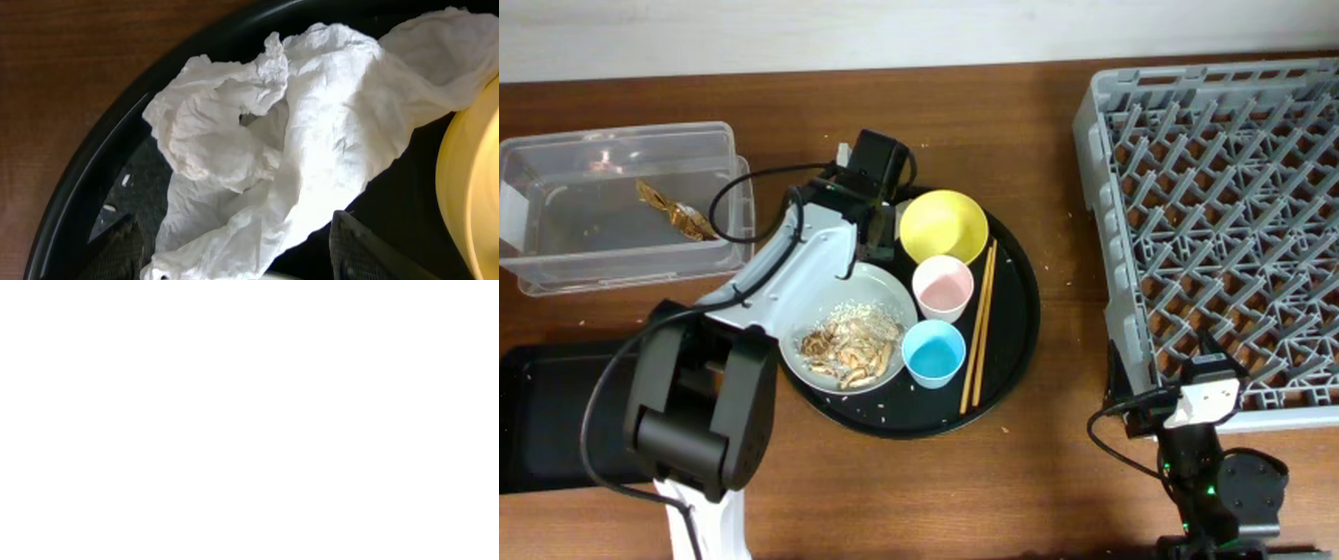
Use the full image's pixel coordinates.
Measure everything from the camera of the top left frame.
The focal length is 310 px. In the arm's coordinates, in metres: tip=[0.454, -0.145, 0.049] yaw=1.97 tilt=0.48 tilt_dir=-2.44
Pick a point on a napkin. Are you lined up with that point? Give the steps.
Napkin: pixel (306, 146)
Going straight down, the gripper lands at: (245, 208)
Gap right in the image ≈ 0.022 m
Gap up in the image ≈ 0.024 m
Image right, in the arm's axes = (cos(yaw), sin(yaw)) = (cos(1.97), sin(1.97)) = (-0.389, 0.921)
Image up, in the arm's axes = (-sin(yaw), cos(yaw)) = (-0.921, -0.389)
Move = gap right · image right + gap up · image up = 0.022 · (-0.389, 0.921) + 0.024 · (-0.921, -0.389) = (-0.031, 0.011) m
Target = tip + move = (0.454, -0.145) + (-0.031, 0.011) = (0.423, -0.134) m
Length of the move = √((-0.031)² + 0.011²) = 0.033 m
Lined up (within 0.02 m)? 0.033 ≥ 0.02, so no
